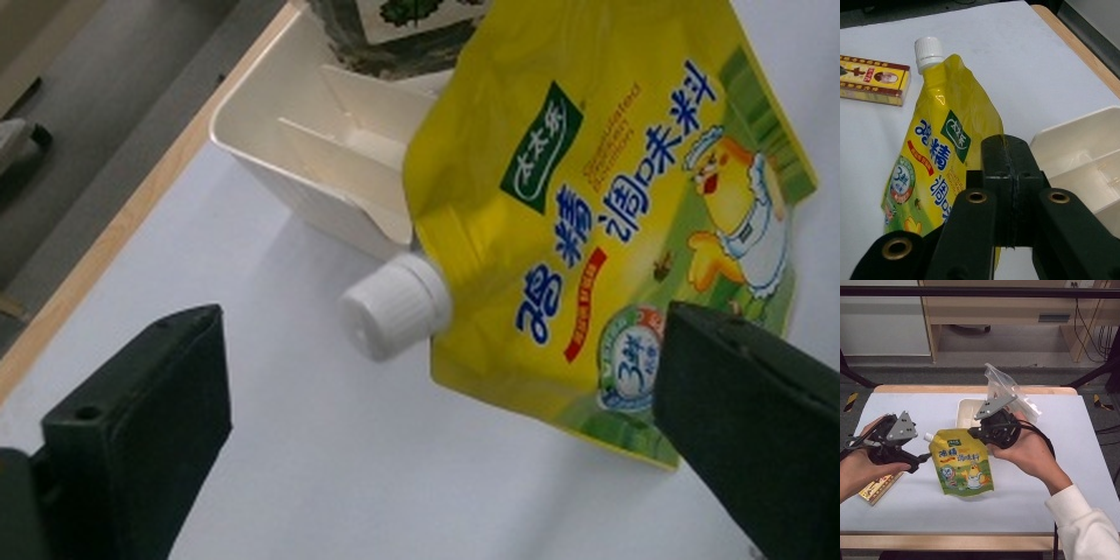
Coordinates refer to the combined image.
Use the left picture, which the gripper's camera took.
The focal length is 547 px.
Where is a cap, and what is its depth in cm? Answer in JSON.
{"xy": [394, 310], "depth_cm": 12.1}
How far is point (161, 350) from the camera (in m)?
0.079
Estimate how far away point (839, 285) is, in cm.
25.2
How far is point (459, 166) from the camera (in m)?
0.132
